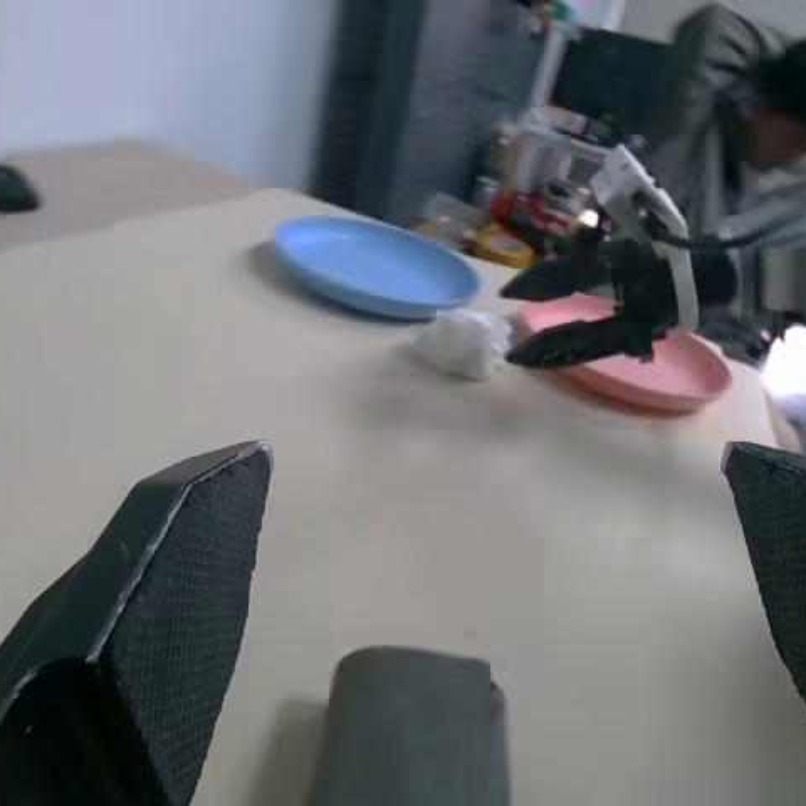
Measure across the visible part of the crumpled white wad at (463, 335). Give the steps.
Real span ≈ 5.0 cm
Opposite edges: (454, 375), (470, 310)
Apparent span = √((470 − 454)² + (375 − 310)²) = 67 px
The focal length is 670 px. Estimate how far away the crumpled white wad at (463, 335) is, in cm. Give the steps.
Depth = focal length × real span ÷ apparent span = 670 × 5.0 ÷ 67 = 50.0 cm
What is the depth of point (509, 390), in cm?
49.0
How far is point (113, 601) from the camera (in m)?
0.06
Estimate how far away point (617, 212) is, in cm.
37.0
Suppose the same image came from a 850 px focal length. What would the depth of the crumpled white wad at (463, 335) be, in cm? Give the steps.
Depth = focal length × real span ÷ apparent span = 850 × 5.0 ÷ 67 = 63.4 cm
